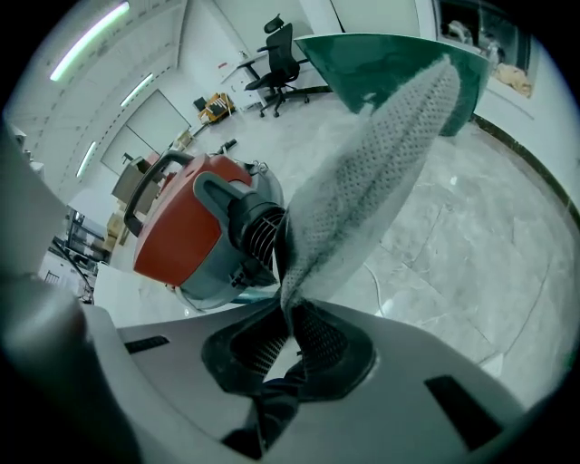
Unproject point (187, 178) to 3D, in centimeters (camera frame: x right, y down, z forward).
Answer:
(-10.5, -5.5, 11.6)

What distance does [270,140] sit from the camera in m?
1.04

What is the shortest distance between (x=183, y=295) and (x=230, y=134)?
2256mm

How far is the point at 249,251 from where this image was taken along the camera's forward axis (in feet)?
0.39

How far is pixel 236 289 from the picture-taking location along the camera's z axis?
170mm

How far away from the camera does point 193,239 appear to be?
0.397 ft

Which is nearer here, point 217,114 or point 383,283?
point 383,283

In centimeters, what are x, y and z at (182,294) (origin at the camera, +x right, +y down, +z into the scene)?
(-13.8, 8.0, 14.2)

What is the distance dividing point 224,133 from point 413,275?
9.130ft

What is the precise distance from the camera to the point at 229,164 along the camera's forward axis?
0.546 feet

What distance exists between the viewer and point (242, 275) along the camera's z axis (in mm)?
163

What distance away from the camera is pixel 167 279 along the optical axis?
121 millimetres

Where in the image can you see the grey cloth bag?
[371, 163]

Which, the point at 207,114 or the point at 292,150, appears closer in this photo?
the point at 292,150

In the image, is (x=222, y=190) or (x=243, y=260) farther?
(x=243, y=260)

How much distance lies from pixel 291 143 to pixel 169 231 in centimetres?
100.5

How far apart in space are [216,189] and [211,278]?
0.350ft

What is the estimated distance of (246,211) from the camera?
0.12 m
